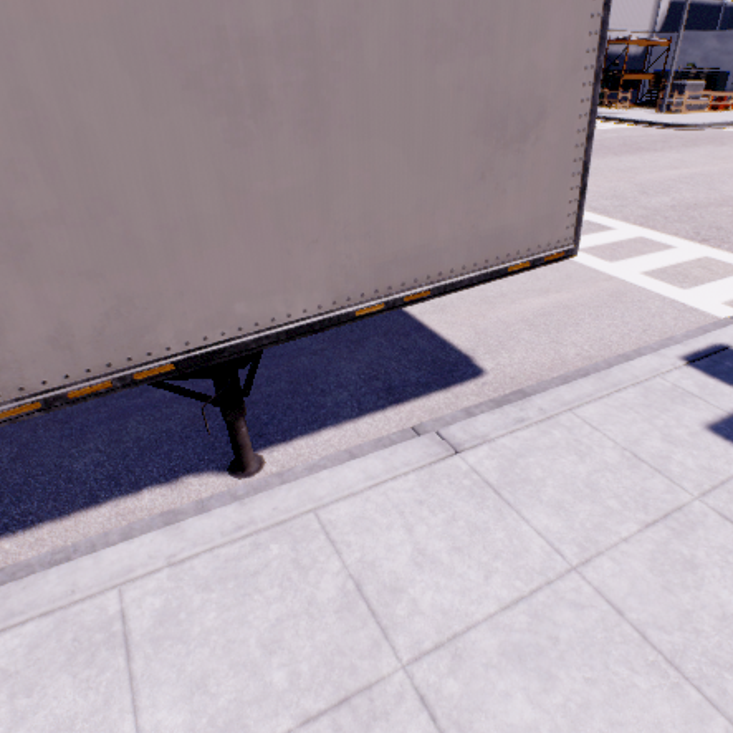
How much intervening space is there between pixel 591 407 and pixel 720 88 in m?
43.1

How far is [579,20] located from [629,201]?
412 inches

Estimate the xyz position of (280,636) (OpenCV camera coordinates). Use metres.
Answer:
(-0.47, 1.49, 3.04)

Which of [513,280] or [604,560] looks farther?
[513,280]

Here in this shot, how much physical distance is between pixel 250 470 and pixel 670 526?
3.23 m

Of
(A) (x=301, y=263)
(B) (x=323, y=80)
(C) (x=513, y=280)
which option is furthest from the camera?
(C) (x=513, y=280)

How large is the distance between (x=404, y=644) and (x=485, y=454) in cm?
173

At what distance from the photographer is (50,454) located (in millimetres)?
4856

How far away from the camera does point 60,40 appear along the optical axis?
2.60 m

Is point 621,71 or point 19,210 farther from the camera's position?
point 621,71

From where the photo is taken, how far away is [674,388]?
200 inches

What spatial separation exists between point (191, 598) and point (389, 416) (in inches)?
98.3

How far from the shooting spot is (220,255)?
345 cm

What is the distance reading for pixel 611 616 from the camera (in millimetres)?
3065

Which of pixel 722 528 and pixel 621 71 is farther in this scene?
pixel 621 71

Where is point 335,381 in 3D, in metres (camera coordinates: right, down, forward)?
(-0.32, 0.15, 5.80)

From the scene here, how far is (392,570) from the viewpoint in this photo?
3.39 metres

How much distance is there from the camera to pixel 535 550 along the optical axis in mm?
3480

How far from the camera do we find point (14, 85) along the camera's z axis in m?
2.61

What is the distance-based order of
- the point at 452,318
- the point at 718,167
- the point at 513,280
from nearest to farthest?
the point at 452,318 < the point at 513,280 < the point at 718,167

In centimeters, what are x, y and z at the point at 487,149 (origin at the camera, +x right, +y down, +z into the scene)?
(95, -169, 399)

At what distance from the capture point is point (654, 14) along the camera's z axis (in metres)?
37.4

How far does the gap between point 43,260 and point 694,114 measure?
39.0m
